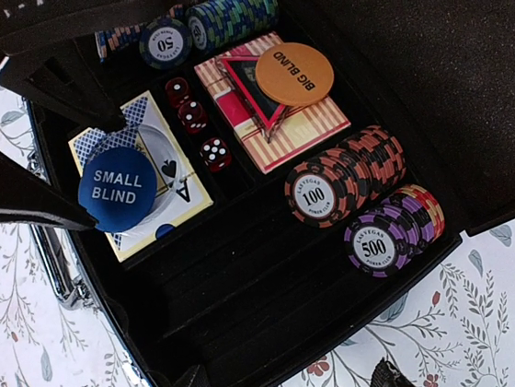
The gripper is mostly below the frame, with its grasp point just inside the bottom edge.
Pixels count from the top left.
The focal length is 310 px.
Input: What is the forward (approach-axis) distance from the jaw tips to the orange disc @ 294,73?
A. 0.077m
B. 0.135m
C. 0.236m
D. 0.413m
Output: B
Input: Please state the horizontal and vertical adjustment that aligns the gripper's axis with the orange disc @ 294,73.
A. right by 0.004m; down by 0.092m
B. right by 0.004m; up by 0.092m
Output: B
